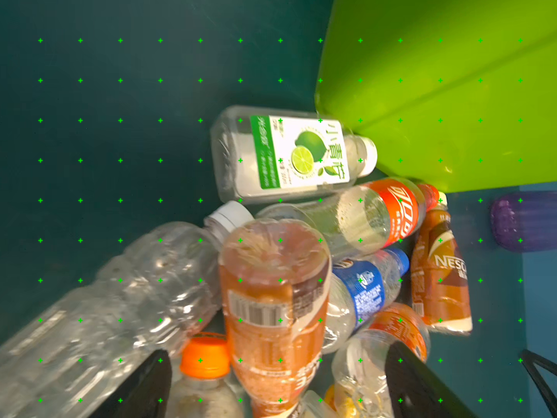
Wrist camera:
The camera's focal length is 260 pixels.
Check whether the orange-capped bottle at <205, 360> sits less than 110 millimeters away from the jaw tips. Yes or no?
yes

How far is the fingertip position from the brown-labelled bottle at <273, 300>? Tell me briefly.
22 millimeters.

